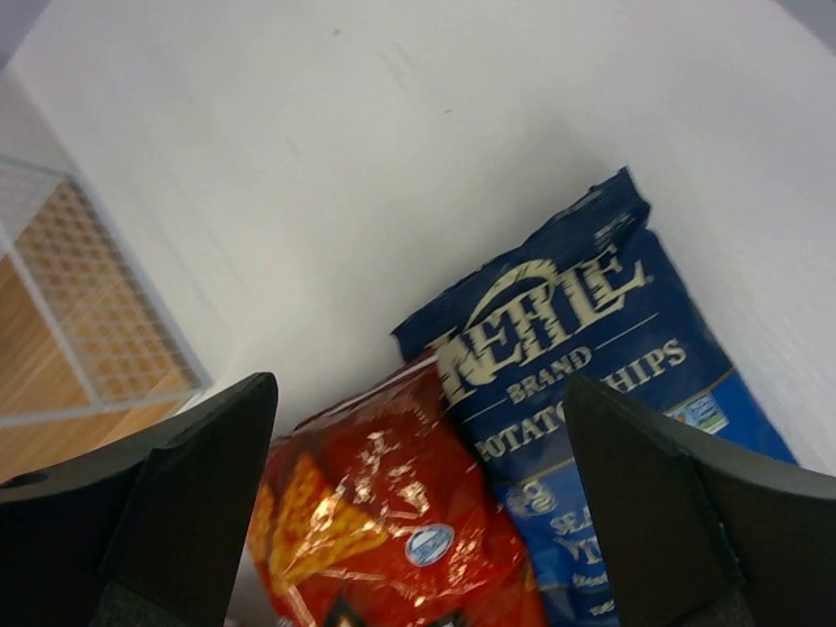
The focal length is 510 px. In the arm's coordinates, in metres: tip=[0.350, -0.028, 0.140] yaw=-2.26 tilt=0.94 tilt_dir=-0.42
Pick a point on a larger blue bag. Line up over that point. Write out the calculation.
Larger blue bag: at (591, 299)
Where the gripper would land: (488, 364)
Error right in the image: about 0.046 m
Error up in the image: about 0.029 m
Image right, in the arm's axes = (cos(yaw), sin(yaw)) = (cos(-2.26), sin(-2.26)) = (-0.636, -0.772)
Image up, in the arm's axes = (-sin(yaw), cos(yaw)) = (0.772, -0.636)
Move = error right * image right + error up * image up = 0.046 * (-0.636, -0.772) + 0.029 * (0.772, -0.636) = (-0.007, -0.054) m
Target = tip + move = (0.350, -0.028) + (-0.007, -0.054) = (0.343, -0.082) m
Distance to move = sqrt((-0.007)^2 + (-0.054)^2) = 0.054 m
Already lined up (within 0.02 m)? 0.054 >= 0.02, so no
